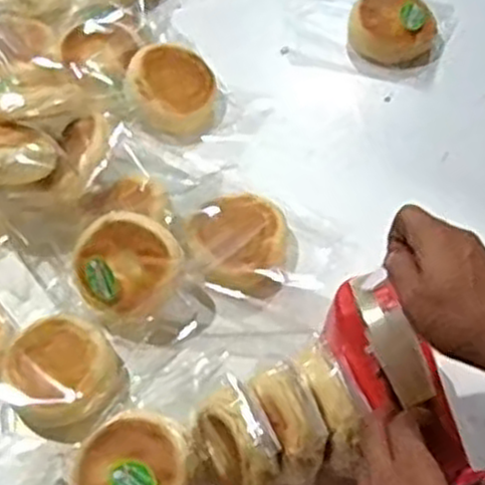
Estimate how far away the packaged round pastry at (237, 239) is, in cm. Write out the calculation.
Edge pixels: (186, 241), (290, 241)
Physical size: about 9.6 cm
Size in the image = 290 - 186 = 104 px
Focal length: about 770 px
Distance from the camera = focal length * physical size / size in the image = 770 * 9.6 / 104 = 71.1 cm
